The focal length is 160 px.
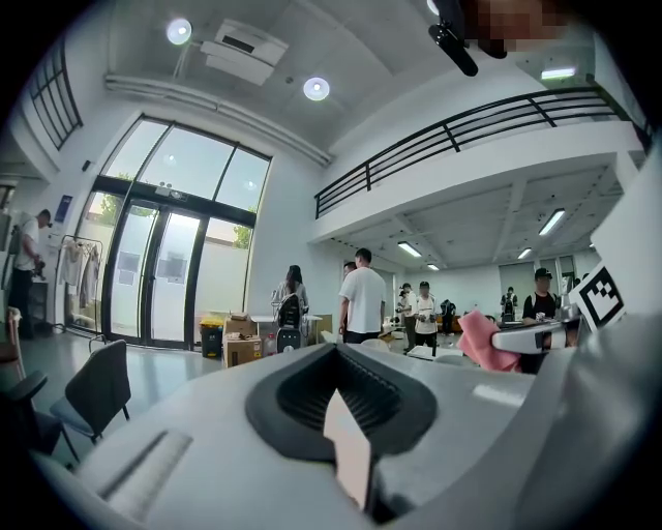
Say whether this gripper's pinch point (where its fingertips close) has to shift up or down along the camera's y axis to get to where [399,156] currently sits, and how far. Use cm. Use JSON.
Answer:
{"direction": "up", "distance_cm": 189.6}

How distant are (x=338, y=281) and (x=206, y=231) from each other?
3.000 meters

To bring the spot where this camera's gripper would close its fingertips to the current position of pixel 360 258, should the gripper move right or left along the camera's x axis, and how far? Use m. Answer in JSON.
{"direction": "right", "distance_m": 0.284}

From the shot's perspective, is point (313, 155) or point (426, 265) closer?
point (313, 155)

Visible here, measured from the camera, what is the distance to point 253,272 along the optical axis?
2573 mm

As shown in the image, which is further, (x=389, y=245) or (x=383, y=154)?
(x=389, y=245)

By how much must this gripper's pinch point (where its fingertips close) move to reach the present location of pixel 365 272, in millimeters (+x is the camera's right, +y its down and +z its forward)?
(312, -4, 1439)

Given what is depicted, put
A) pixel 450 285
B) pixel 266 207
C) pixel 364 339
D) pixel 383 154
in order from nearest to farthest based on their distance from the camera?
pixel 364 339 < pixel 383 154 < pixel 266 207 < pixel 450 285

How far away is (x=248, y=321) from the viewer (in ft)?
6.925

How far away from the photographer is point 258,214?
2.799 meters

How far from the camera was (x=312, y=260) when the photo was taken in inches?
134.16

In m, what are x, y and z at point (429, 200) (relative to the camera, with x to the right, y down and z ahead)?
(1.227, -0.867, 1.729)

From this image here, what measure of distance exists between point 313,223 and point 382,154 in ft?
6.192

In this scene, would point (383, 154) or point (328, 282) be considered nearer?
point (383, 154)

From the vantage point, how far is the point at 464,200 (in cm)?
186.4

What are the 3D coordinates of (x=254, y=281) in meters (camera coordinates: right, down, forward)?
(-1.380, 0.231, 2.566)

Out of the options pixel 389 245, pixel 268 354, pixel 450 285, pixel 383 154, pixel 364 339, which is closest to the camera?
pixel 364 339

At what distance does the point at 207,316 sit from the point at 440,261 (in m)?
6.194

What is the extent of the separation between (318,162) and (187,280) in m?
3.899

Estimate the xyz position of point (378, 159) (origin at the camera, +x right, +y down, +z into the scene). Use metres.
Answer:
(0.807, -1.974, 2.470)

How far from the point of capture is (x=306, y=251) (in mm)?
3326

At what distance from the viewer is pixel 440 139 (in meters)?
1.647

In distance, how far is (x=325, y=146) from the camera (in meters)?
3.439

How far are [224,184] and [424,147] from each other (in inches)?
141.64

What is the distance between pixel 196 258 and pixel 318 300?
8.155ft

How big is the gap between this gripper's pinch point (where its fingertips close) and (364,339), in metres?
1.520

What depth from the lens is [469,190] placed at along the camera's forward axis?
142.1 cm
